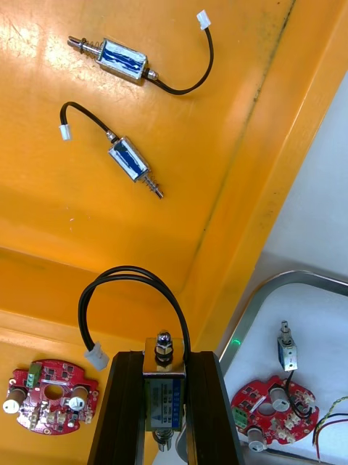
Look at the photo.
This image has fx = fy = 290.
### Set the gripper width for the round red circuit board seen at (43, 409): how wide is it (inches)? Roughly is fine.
~3 inches

